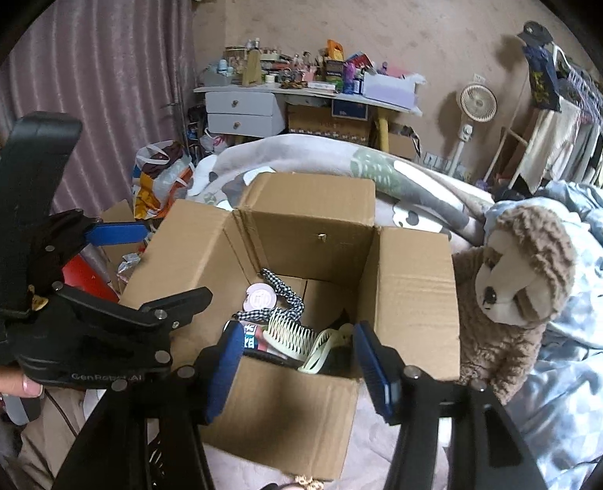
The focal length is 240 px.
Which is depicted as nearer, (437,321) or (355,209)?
(437,321)

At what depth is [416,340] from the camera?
0.597 ft

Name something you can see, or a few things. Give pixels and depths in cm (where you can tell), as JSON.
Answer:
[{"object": "cardboard box", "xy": [413, 301], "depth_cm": 20.5}, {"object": "sloth plush", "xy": [522, 297]}]

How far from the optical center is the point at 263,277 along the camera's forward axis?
39.1 centimetres

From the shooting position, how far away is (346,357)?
0.925 ft

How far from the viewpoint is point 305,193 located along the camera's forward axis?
0.329 meters

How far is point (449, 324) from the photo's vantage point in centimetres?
18.0

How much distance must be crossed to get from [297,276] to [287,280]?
0.018 meters

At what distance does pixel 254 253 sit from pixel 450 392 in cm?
33.2

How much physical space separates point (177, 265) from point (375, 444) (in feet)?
1.160

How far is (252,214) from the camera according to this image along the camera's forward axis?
0.315 m

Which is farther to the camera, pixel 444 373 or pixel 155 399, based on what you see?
pixel 444 373

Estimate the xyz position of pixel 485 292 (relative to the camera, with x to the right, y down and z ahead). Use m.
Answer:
(0.183, 0.044, 0.182)

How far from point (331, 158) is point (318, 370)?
39.6 cm

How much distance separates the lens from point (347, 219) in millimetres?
296

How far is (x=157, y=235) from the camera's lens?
0.905 ft

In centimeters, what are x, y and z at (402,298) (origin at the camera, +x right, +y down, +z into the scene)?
(9.6, 5.1, 20.9)

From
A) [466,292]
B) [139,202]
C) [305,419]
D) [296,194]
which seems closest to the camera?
[305,419]
